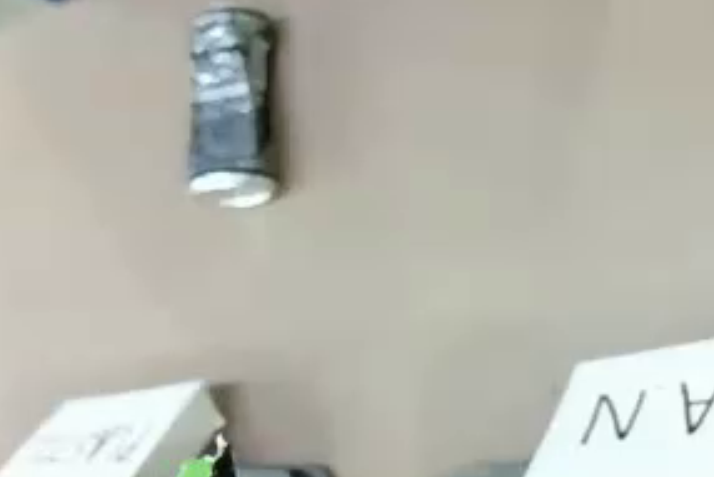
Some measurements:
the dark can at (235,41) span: 4.6 in
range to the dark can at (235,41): 20.1 in
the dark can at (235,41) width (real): 1.8 in
